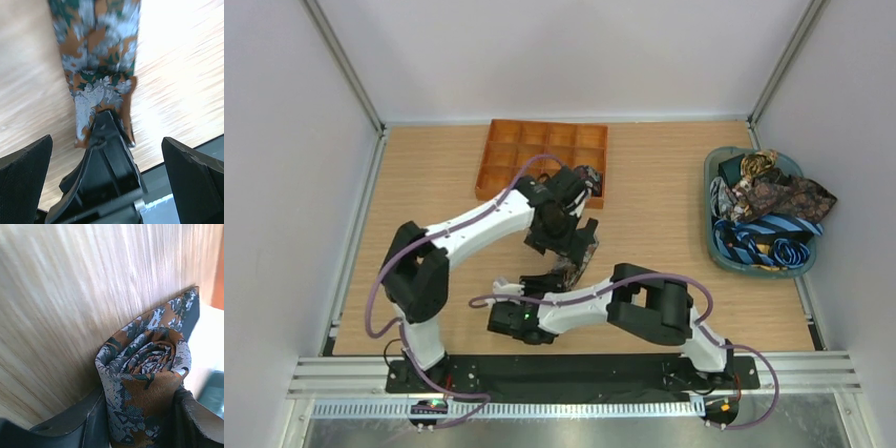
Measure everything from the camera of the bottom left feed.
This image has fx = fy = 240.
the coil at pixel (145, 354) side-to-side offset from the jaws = Right by 0.3 centimeters
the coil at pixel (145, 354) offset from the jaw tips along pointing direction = 1.3 centimeters
